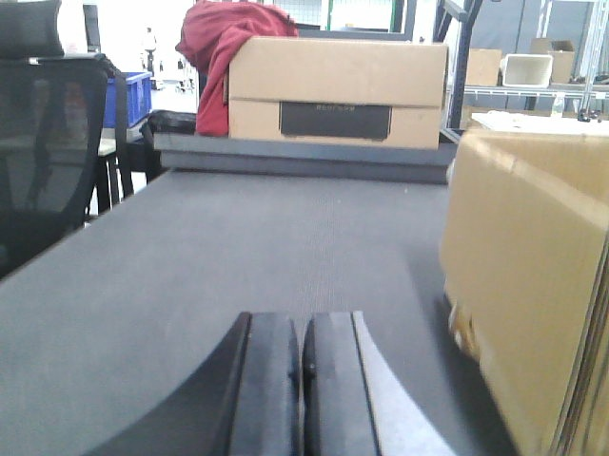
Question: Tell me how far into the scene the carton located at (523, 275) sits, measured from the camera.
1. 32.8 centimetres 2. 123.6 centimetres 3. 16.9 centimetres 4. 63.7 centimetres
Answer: 1

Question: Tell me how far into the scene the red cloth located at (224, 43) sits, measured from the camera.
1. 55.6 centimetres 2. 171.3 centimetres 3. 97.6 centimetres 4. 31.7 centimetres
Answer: 3

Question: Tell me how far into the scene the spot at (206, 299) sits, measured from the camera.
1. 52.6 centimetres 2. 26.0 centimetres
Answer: 1

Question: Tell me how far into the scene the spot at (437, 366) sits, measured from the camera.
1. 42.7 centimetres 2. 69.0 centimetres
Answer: 1

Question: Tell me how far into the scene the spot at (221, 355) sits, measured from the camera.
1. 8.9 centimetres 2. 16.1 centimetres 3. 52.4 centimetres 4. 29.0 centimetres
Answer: 1

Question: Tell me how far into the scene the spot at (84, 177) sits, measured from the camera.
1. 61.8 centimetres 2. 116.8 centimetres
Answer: 2

